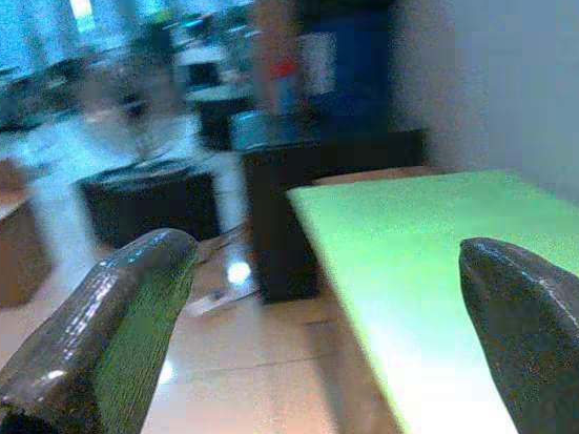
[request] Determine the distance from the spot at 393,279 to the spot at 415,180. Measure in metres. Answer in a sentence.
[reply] The direct distance between the spot at 393,279 and the spot at 415,180 works out to 0.356 m.
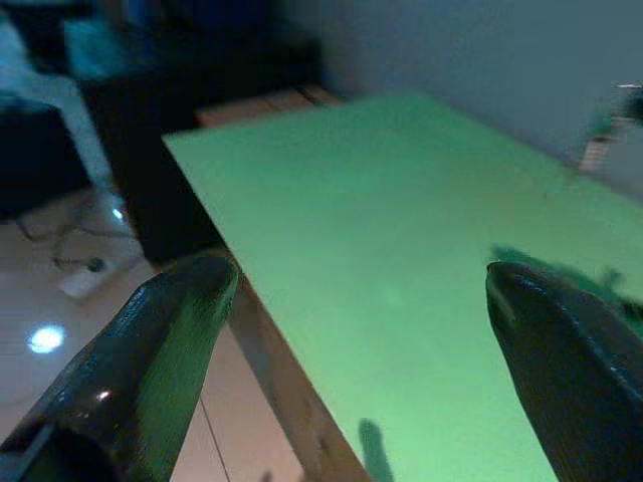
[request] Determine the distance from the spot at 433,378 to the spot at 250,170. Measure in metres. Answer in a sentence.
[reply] The direct distance between the spot at 433,378 and the spot at 250,170 works out to 0.327 m.
